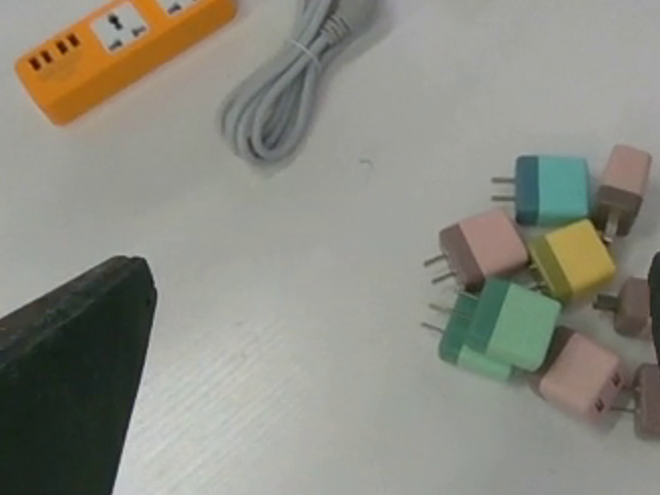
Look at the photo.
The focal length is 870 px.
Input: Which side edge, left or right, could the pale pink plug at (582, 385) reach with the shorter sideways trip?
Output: Right.
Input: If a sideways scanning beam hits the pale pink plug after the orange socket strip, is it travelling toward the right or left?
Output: Right.
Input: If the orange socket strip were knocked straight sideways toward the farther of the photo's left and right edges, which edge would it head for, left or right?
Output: Right.
